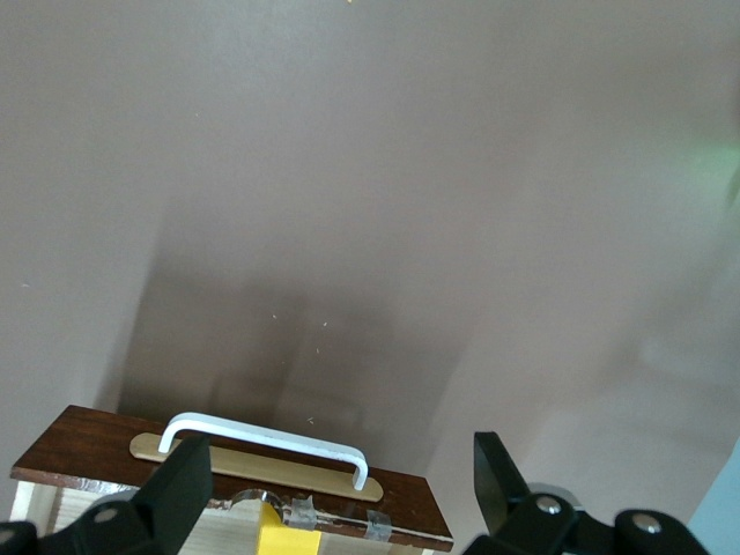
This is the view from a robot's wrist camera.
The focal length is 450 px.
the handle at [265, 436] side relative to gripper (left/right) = left
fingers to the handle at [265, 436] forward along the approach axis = 6.8 inches
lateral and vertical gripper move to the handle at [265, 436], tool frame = left: 2.8 inches / down: 3.2 inches
